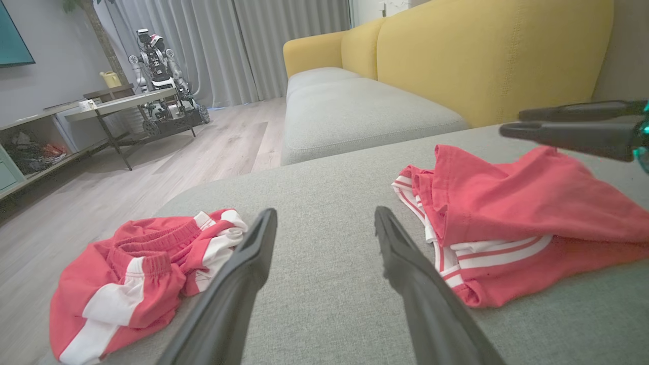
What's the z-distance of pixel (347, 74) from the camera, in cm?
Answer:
179cm
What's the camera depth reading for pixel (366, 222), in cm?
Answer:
30cm
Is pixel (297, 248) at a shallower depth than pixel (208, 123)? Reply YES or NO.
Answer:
YES
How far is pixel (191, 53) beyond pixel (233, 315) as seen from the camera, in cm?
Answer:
315cm
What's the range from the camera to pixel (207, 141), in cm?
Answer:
212cm
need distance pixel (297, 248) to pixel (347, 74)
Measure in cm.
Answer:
172cm
